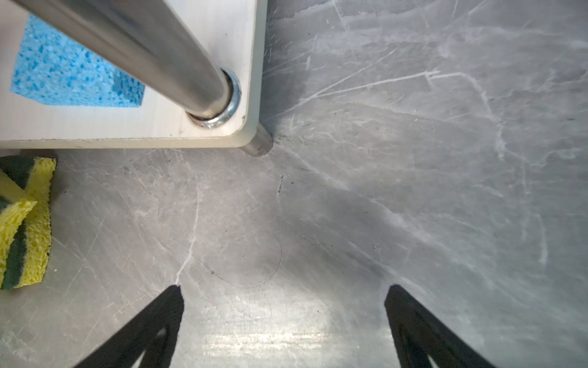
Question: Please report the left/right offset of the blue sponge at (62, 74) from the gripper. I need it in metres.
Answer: Left 0.116 metres.

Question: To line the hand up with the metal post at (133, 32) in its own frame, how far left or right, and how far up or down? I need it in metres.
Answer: Left 0.042 metres, up 0.096 metres.

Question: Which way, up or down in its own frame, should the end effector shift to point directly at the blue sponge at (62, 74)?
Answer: Up.

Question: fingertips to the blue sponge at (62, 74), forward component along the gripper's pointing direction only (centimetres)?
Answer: 5.9 centimetres.

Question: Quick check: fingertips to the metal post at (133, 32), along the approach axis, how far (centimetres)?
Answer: 0.7 centimetres.

